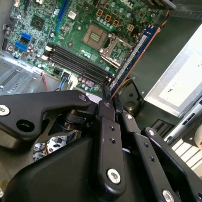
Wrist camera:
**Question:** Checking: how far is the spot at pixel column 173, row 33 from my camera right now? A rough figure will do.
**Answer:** 10 inches

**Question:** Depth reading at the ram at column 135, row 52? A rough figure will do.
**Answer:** 5 inches

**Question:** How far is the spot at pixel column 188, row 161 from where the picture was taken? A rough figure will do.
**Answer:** 23 inches

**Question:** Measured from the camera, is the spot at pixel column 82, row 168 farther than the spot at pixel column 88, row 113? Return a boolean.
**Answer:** false

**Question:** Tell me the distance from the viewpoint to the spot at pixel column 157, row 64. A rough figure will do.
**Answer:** 10 inches

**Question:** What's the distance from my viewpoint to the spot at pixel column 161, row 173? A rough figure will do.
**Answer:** 3 inches

